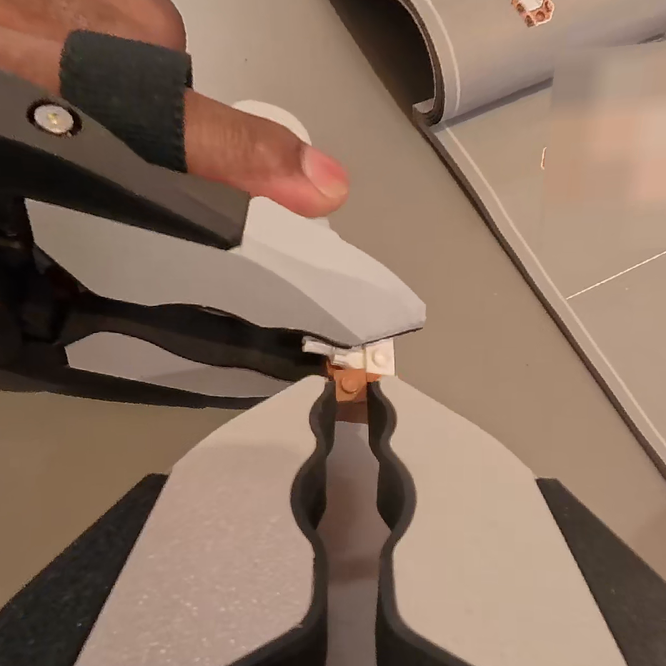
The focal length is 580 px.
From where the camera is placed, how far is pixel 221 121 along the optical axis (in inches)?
5.20

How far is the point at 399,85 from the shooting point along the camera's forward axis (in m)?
0.27

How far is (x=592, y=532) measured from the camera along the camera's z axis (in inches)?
3.16

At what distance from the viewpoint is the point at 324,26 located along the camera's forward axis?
279 millimetres

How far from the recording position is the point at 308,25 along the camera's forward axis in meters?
0.28

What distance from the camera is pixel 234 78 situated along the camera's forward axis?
0.865ft

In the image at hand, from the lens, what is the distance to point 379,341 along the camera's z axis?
0.15 metres

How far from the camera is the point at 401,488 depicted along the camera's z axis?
0.09 metres

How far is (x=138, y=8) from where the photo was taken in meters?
0.16

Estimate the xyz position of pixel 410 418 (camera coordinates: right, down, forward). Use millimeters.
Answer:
(15, 17, 108)
